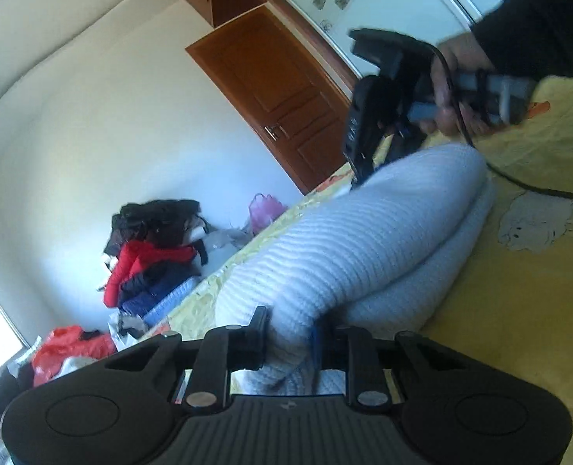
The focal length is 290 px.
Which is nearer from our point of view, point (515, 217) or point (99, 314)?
point (515, 217)

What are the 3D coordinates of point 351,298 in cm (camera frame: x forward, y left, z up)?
(11.7, -2.7, -2.7)

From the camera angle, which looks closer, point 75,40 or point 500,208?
point 500,208

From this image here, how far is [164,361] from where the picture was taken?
76 mm

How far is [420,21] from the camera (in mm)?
785

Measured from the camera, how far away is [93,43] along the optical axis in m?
1.983

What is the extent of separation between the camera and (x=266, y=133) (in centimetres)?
238.2

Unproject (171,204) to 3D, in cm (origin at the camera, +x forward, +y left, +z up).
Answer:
(217.8, 90.4, 22.5)

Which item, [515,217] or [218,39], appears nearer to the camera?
[515,217]

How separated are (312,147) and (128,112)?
65.85 inches

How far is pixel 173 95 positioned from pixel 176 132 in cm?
35.3

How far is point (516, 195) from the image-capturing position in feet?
0.533

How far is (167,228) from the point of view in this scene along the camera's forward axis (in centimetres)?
192.9

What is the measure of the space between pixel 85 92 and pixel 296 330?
3.029 m

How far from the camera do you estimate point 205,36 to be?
86.90 inches

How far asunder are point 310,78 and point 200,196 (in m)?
1.438

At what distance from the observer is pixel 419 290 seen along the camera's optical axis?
128mm

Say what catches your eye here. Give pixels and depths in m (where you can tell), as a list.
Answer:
- orange bag (69, 347): 0.764 m
- wooden door (280, 97): 2.382 m
- black cable (526, 185)
- white ribbed knit garment (370, 242)
- yellow bedspread (526, 296)
